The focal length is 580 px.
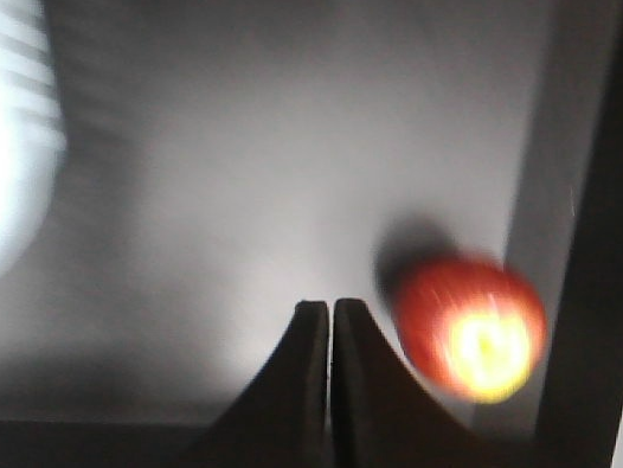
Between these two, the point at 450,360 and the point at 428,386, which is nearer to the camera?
the point at 450,360

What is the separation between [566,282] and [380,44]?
194mm

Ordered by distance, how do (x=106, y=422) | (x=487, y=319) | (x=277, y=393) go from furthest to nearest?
(x=106, y=422) → (x=487, y=319) → (x=277, y=393)

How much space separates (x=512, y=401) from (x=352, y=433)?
1.136 ft

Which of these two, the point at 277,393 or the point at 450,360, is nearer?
the point at 277,393

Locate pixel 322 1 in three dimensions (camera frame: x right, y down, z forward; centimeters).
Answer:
(0.6, -12.6, 31.3)

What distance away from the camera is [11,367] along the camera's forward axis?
336 millimetres

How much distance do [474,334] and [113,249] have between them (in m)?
0.201

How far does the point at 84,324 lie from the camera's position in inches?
13.39

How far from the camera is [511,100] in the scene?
0.344 metres

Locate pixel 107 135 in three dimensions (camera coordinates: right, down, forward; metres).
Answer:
(-0.107, -0.052, 0.311)

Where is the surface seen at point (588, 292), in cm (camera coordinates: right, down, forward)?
(16.8, 3.5, 35.8)

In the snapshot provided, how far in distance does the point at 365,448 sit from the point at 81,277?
11.72 inches

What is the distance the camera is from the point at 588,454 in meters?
0.345

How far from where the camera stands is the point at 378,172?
0.339 m

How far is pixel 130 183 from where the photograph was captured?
31.5cm

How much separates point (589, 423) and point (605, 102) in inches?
7.85

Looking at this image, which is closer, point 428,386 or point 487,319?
point 487,319

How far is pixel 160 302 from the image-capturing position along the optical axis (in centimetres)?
34.4

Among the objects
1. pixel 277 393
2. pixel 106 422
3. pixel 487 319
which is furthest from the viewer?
pixel 106 422

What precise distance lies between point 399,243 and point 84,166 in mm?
188

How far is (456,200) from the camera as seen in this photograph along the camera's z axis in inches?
14.12

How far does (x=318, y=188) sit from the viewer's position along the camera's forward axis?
33.4cm
